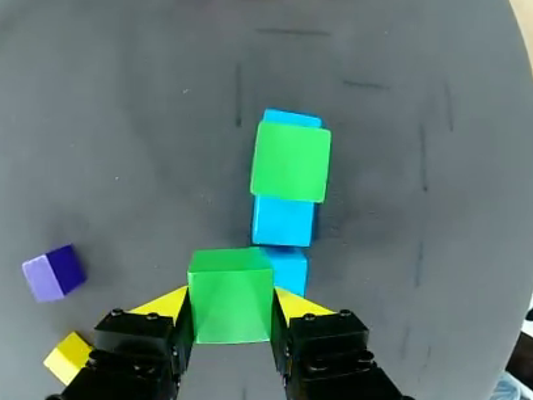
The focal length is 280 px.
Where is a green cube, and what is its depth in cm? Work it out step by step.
Pixel: (290, 152)
Edges: (255, 157), (327, 167)
Size in the image = √((327 − 255)² + (167 − 157)²) = 73 px
Real size ≈ 2.9 cm
Distance = focal length × real size / size in the image = 280 × 2.9 / 73 = 11.1 cm
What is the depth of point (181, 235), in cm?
16.6
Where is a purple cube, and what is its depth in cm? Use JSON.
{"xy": [54, 274], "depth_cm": 13.8}
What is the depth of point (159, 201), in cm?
16.6
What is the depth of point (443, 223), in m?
0.161
